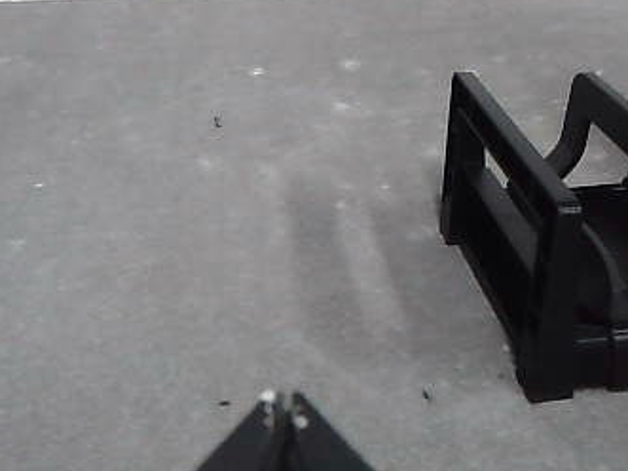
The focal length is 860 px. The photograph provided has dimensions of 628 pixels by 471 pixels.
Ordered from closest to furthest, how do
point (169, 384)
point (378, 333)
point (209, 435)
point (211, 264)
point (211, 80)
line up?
point (209, 435) → point (169, 384) → point (378, 333) → point (211, 264) → point (211, 80)

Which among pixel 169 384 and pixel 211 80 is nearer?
pixel 169 384

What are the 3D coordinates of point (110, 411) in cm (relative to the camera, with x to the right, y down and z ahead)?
(-7.2, 6.2, 30.1)

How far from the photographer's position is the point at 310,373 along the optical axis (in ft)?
1.043

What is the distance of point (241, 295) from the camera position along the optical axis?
36.0cm

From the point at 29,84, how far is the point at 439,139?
0.272 meters

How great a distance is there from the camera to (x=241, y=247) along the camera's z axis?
1.286ft

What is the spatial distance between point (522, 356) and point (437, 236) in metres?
0.103

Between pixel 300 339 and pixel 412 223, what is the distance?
0.103 m

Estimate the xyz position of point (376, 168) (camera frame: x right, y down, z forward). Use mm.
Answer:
(33, -36, 459)

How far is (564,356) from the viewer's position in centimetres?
29.7

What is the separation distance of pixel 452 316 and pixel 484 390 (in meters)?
0.045

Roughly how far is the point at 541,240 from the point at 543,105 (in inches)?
10.37

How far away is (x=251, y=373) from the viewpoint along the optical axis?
1.042 ft

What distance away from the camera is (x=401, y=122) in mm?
506

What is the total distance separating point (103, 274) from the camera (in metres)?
0.374

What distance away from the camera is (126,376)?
316mm

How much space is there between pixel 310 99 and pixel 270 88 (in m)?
0.032

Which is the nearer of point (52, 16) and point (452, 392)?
point (452, 392)

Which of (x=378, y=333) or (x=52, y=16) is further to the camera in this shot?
(x=52, y=16)

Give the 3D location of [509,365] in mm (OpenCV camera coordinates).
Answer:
(72, 48, 321)

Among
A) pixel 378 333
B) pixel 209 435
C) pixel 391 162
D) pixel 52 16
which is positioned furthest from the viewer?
pixel 52 16

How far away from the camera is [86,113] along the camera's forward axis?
525 mm
